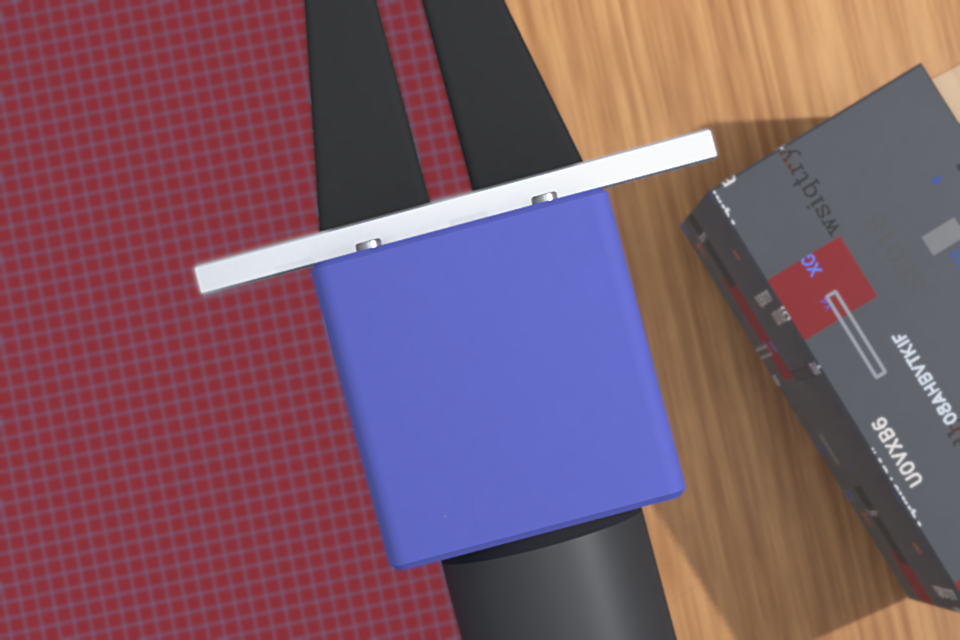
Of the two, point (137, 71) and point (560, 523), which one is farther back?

point (137, 71)

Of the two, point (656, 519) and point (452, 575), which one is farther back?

point (656, 519)

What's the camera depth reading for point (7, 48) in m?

around 1.58 meters

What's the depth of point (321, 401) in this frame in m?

around 1.57 meters

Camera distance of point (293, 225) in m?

around 1.58 meters

